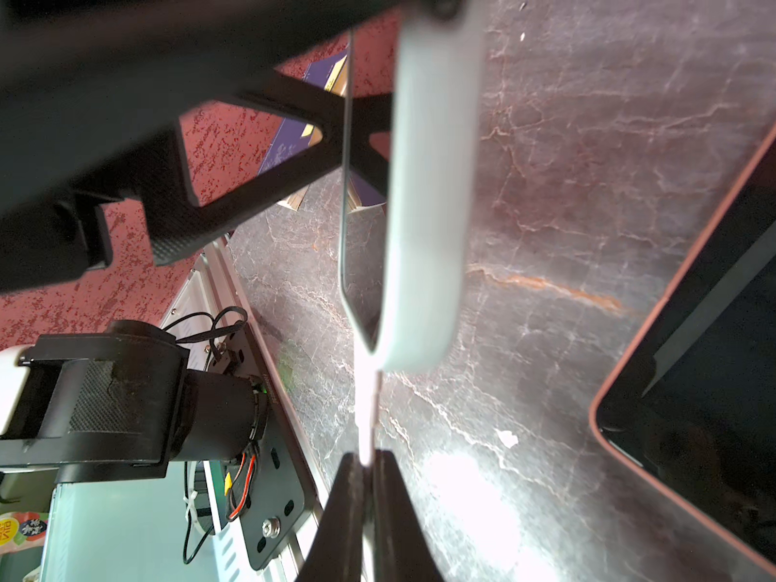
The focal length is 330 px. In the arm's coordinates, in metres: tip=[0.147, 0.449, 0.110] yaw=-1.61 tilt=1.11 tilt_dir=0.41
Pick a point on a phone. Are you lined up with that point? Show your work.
Phone: at (714, 409)
Where the gripper would land if lowered vertically: (495, 470)
Error right in the image: about 0.084 m
Error up in the image: about 0.019 m
Image right, in the arm's axes = (cos(yaw), sin(yaw)) = (cos(-1.61), sin(-1.61)) = (-0.039, -0.999)
Image up, in the arm's axes = (-sin(yaw), cos(yaw)) = (0.999, -0.039)
Move = error right * image right + error up * image up = 0.084 * (-0.039, -0.999) + 0.019 * (0.999, -0.039) = (0.016, -0.085) m
Target = tip + move = (0.147, 0.449) + (0.016, -0.085) = (0.163, 0.364) m
Distance to move = sqrt(0.016^2 + (-0.085)^2) = 0.086 m
Lined up (within 0.02 m)? 0.086 >= 0.02, so no
